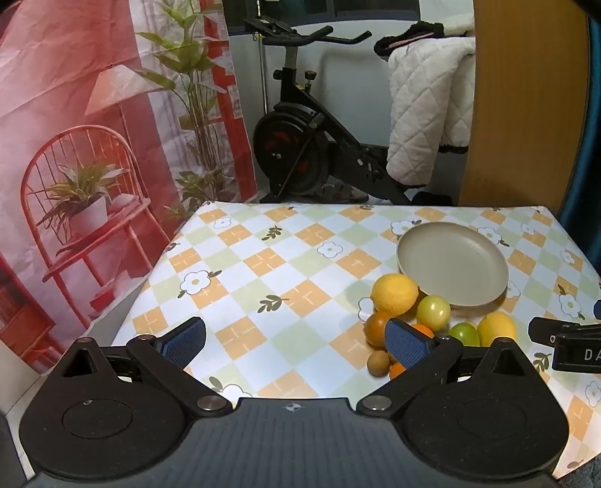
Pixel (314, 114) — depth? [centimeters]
~114 centimeters
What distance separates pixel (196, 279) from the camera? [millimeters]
~462 millimeters
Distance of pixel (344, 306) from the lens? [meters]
~0.39 meters
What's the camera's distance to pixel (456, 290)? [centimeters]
~37 centimeters
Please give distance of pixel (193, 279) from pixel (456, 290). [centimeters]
~43 centimeters
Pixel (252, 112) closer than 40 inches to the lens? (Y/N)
N
